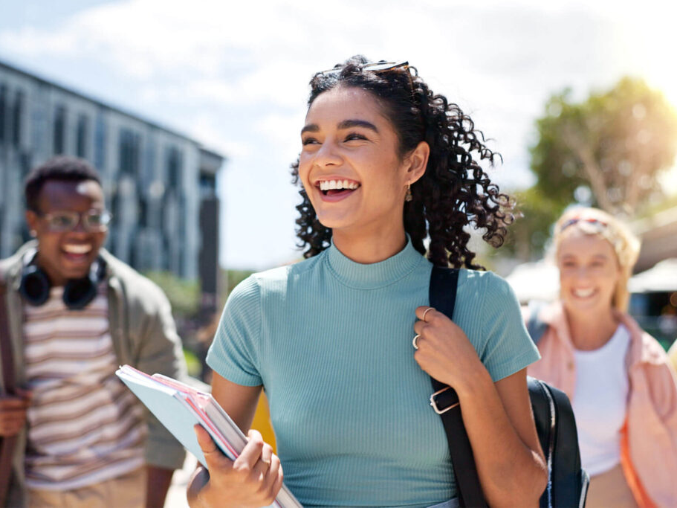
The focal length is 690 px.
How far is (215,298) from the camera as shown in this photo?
9.16 metres

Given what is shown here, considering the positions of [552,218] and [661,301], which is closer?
[661,301]

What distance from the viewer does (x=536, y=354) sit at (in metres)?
1.76

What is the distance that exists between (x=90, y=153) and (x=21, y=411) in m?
43.3

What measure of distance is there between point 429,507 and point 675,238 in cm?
2486

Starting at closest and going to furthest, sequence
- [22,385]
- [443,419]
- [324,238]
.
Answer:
[443,419] < [324,238] < [22,385]

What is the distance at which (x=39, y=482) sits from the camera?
310cm

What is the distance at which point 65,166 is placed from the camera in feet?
11.4

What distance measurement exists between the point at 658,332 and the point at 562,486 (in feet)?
49.8

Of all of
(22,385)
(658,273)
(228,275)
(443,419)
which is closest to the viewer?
(443,419)

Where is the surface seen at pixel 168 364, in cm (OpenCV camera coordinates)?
(-80, 52, 324)

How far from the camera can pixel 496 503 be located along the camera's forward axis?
167cm

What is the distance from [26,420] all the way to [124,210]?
1805 inches

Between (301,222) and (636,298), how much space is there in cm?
2753

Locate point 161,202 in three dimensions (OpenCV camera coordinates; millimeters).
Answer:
(-12793, -3710, 49968)

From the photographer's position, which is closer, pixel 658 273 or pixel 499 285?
pixel 499 285

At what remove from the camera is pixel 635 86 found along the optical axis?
29.6 meters

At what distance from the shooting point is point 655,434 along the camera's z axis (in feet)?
9.89

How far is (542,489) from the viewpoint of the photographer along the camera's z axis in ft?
5.74

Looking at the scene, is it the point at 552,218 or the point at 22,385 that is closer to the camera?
the point at 22,385

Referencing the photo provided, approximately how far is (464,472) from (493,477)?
0.22ft

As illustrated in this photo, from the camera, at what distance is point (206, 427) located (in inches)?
54.2

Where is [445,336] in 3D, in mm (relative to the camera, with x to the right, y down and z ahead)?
(255, 197, 1659)
